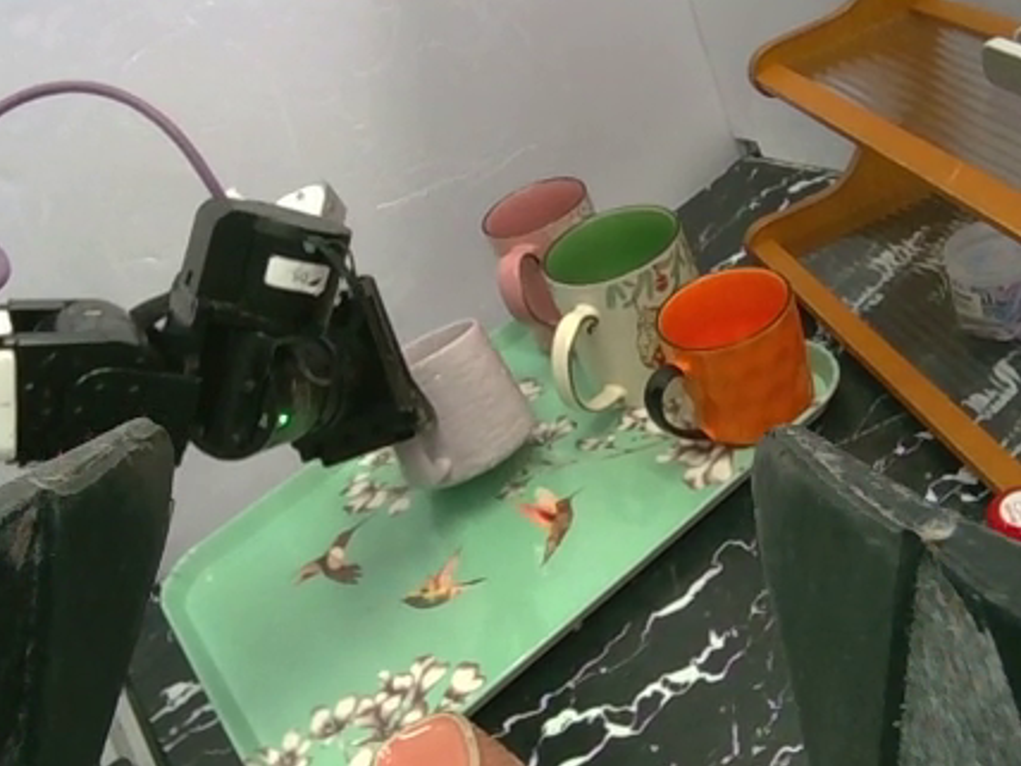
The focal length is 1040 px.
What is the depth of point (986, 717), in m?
0.079
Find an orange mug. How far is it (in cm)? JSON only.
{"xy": [731, 335], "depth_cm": 66.8}
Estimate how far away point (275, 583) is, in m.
0.733
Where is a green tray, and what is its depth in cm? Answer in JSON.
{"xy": [344, 647], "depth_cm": 65.5}
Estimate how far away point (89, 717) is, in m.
0.120
